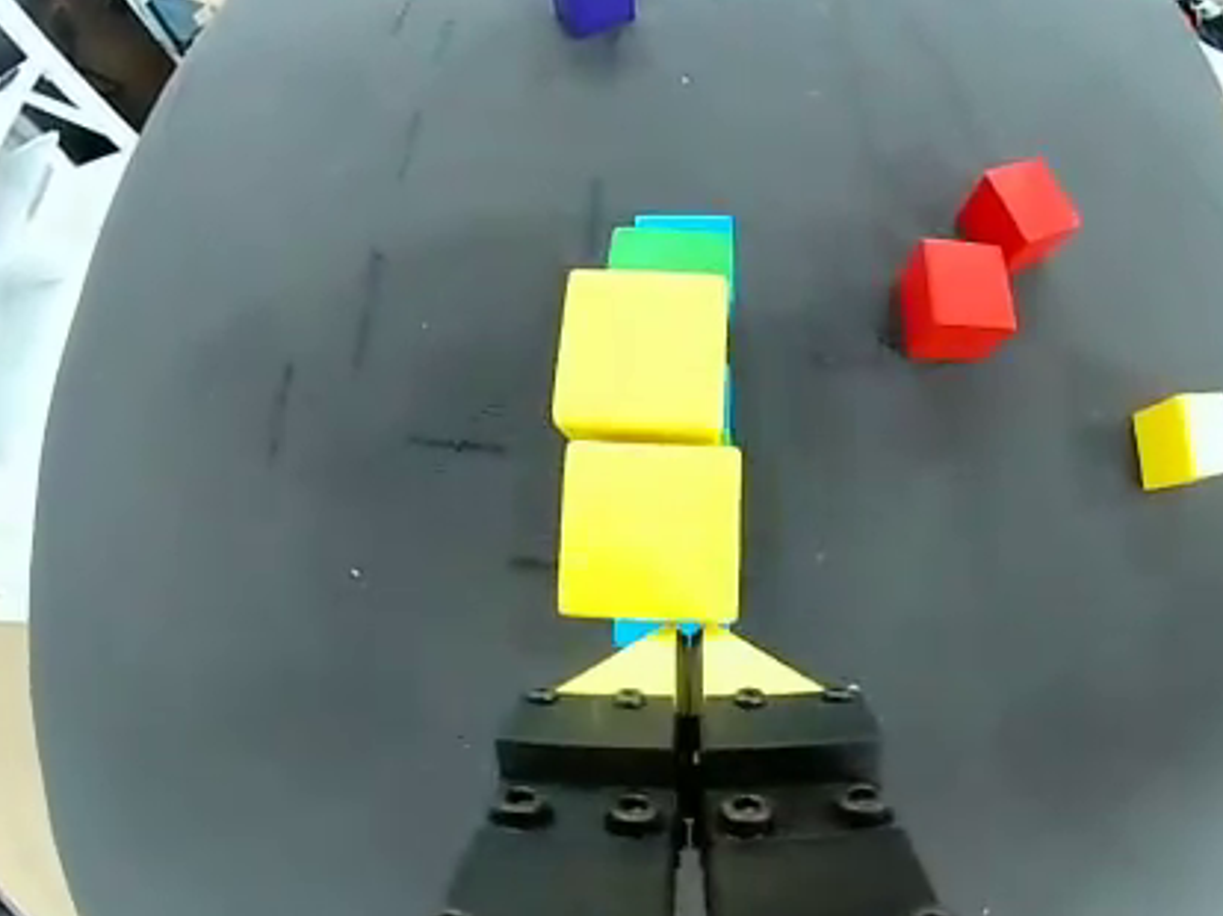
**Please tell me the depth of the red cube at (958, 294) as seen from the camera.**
0.179 m

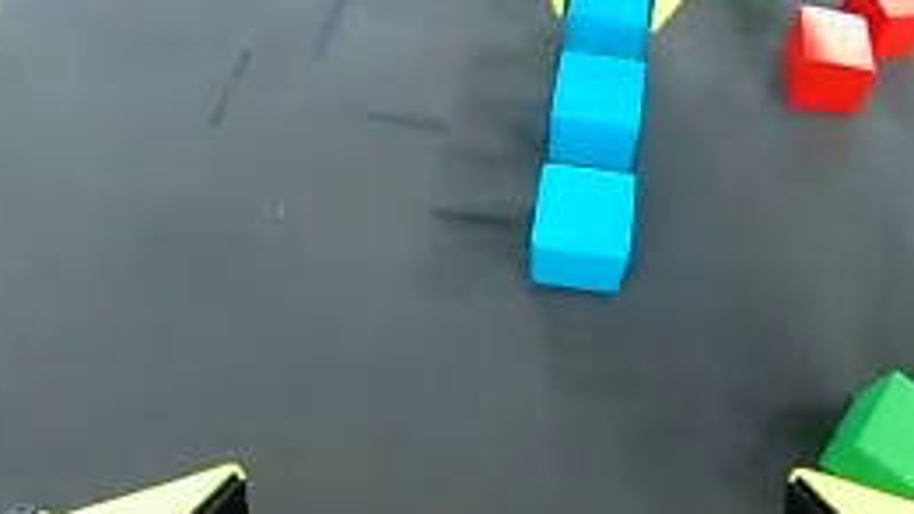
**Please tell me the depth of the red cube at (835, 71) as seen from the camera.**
0.262 m

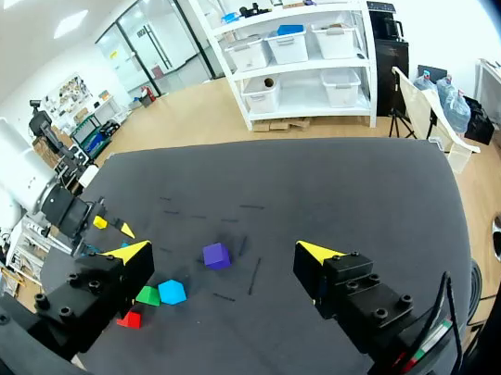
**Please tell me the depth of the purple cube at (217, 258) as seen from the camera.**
0.261 m

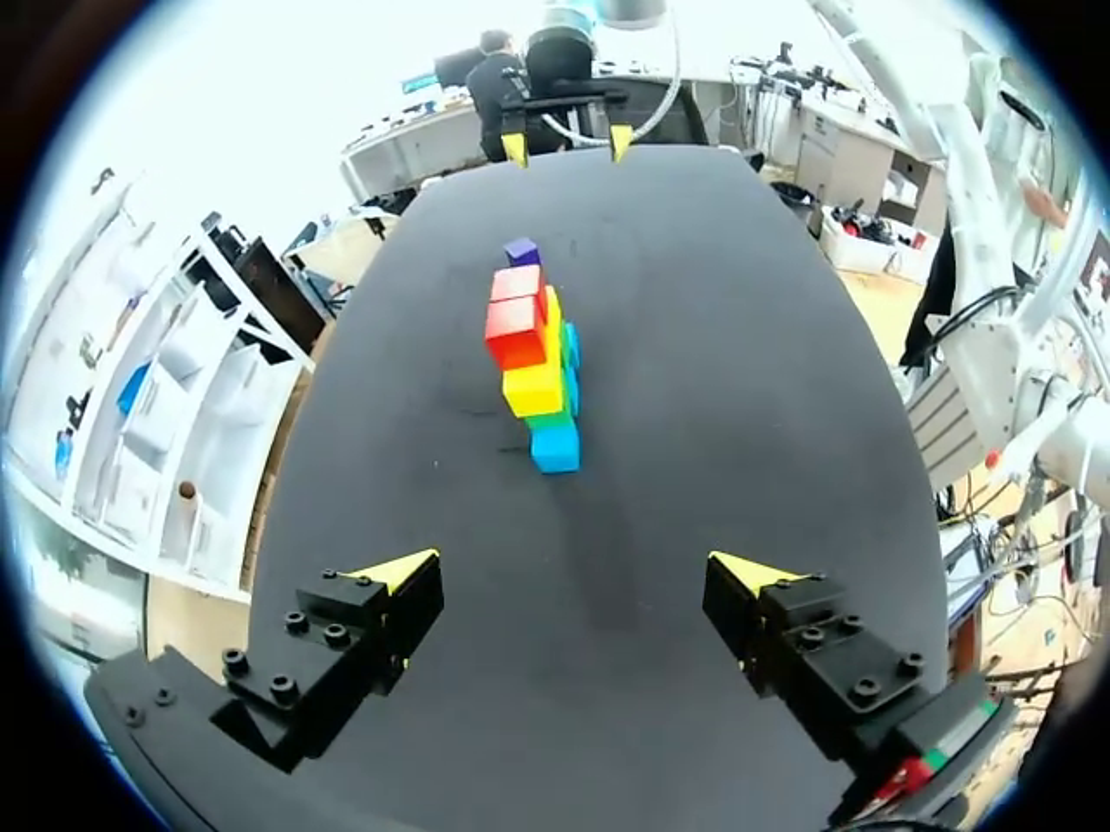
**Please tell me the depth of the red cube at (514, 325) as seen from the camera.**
0.195 m

